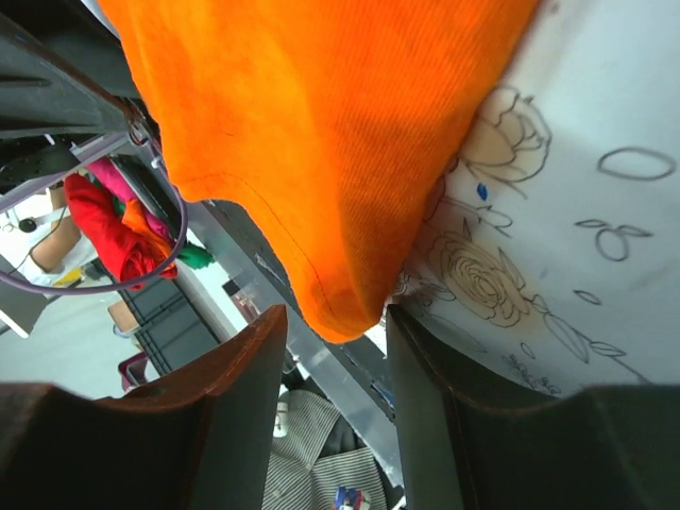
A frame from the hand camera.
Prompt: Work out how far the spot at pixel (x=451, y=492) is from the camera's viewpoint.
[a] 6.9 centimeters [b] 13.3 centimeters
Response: [a] 6.9 centimeters

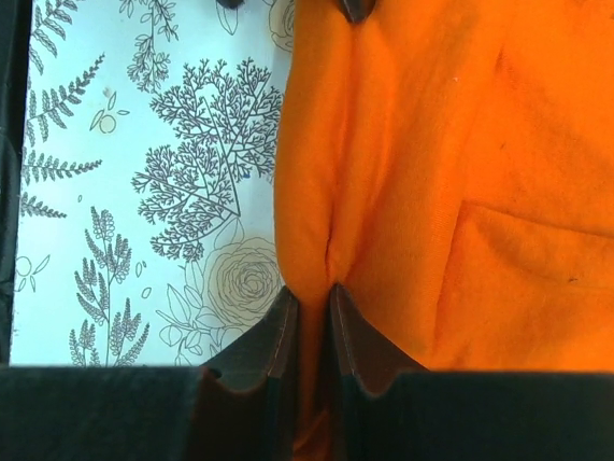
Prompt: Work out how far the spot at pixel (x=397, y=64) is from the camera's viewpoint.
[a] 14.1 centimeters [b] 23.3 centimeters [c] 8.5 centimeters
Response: [a] 14.1 centimeters

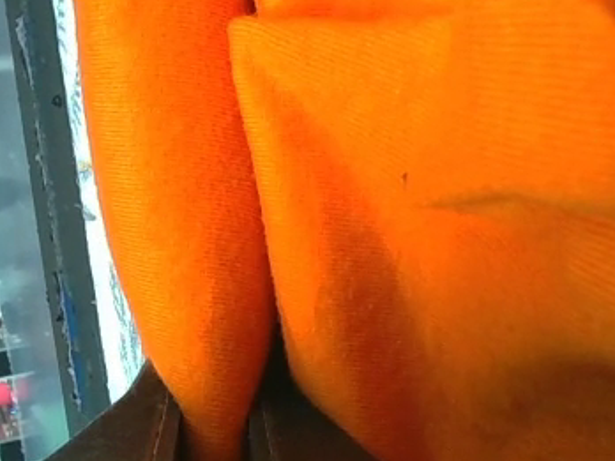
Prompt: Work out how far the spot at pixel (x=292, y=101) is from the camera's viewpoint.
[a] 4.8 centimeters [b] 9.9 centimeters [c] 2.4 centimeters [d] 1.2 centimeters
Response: [b] 9.9 centimeters

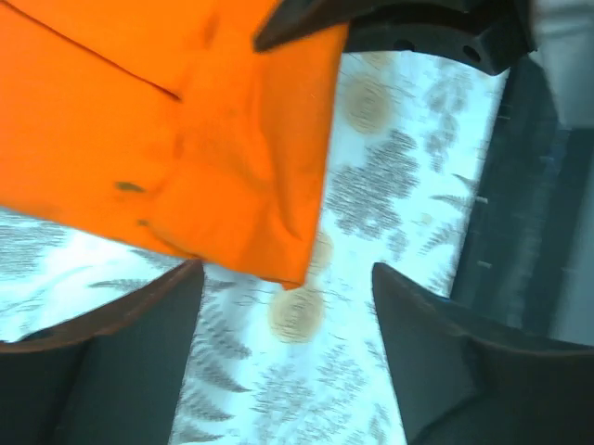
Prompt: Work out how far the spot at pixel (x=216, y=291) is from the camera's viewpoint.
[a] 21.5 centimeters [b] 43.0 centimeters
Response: [a] 21.5 centimeters

